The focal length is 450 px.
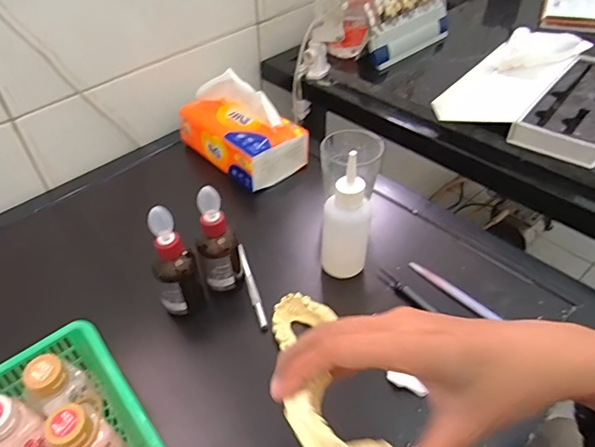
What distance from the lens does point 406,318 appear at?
0.840 feet

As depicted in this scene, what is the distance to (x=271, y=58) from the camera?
0.768 m

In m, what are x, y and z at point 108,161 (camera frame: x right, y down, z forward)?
(-0.283, -0.092, 0.651)

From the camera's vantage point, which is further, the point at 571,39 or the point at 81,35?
the point at 81,35

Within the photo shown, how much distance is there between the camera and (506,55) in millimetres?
633

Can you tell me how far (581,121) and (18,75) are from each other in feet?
2.142

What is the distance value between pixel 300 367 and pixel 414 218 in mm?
349

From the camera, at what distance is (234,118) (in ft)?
2.039

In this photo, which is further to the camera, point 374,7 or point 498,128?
point 374,7

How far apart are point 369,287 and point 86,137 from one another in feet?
1.404

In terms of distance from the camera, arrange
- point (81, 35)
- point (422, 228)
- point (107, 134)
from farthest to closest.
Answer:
point (81, 35) → point (107, 134) → point (422, 228)

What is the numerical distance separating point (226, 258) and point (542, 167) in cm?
37.4

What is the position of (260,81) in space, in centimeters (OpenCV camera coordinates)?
(-6.7, -24.6, 78.7)

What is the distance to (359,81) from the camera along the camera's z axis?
0.674 metres

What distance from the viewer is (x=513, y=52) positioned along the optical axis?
626 mm

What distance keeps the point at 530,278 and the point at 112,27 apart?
2.340 feet

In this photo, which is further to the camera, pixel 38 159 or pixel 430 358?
pixel 38 159

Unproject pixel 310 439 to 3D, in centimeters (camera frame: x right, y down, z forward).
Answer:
(0.6, 11.2, 23.4)

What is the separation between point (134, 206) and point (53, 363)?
365 mm

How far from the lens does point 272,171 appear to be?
58.8 cm

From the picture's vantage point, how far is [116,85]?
0.601 meters

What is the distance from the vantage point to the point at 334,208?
43.6 cm

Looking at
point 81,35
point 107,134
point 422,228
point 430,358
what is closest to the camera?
point 430,358
